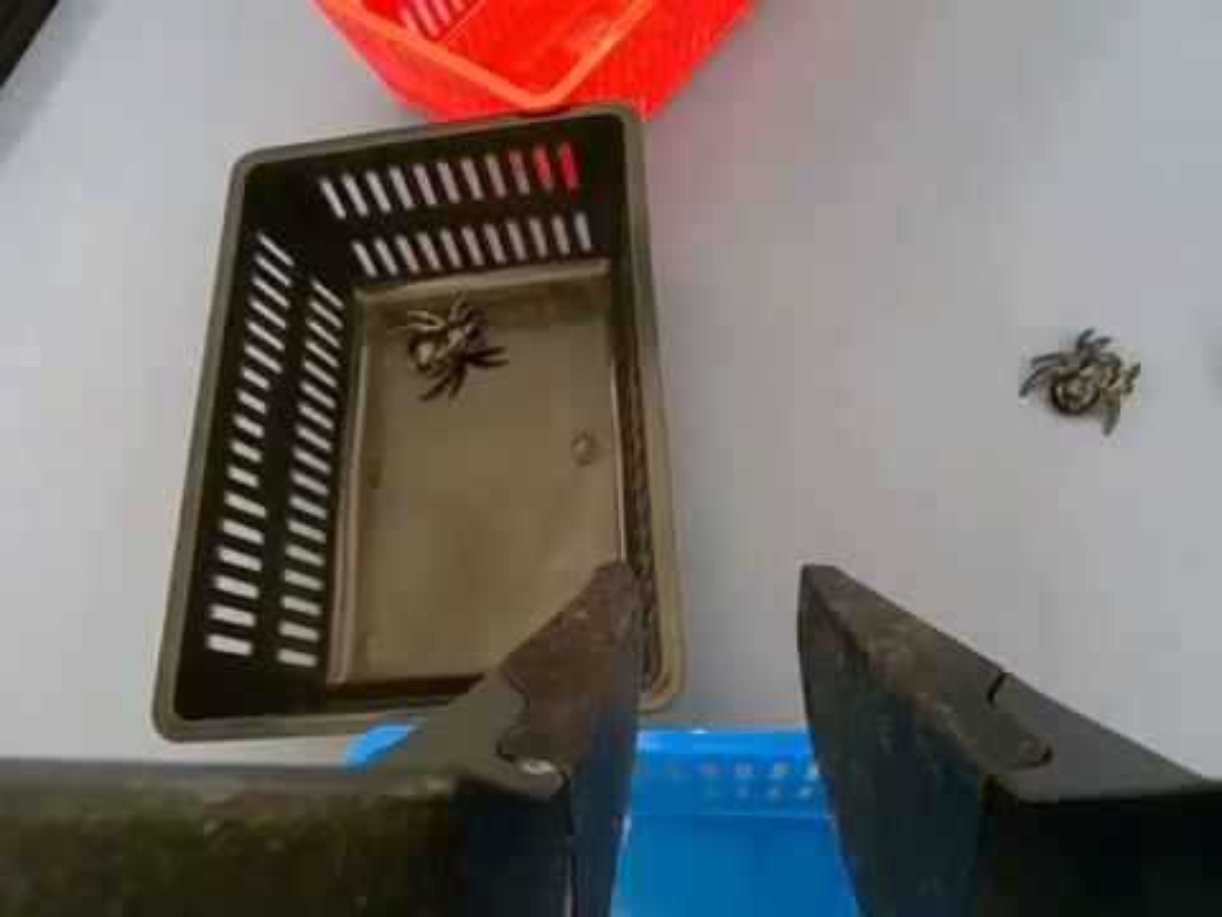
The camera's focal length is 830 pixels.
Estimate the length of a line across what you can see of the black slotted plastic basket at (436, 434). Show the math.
Real size ≈ 11.1 cm
Opposite edges: (195, 441), (660, 404)
Size in the image = √((660 − 195)² + (441 − 404)²) = 466 px
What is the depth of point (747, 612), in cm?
21.9
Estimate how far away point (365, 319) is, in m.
0.262
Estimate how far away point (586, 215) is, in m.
0.244
